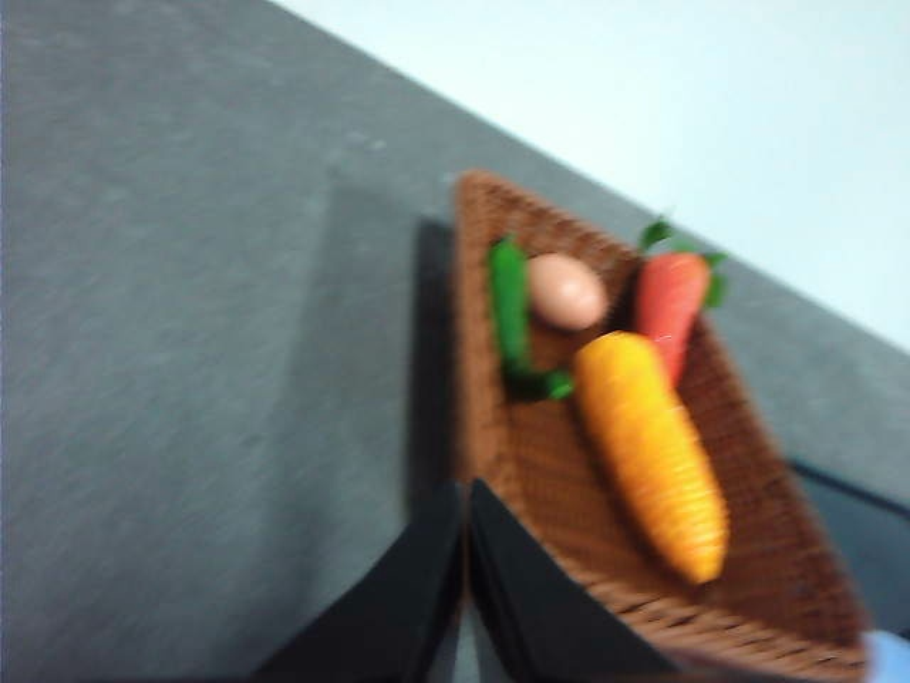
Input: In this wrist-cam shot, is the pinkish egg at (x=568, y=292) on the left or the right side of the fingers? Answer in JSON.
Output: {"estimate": "right"}
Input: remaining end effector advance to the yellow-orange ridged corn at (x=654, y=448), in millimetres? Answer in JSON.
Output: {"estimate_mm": 172}
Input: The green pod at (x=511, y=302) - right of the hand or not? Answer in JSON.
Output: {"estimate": true}
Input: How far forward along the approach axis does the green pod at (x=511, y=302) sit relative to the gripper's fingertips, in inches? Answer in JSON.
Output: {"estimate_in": 9.7}
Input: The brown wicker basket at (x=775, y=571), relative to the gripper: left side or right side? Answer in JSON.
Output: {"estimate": "right"}
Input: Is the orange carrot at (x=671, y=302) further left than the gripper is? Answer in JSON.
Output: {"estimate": false}
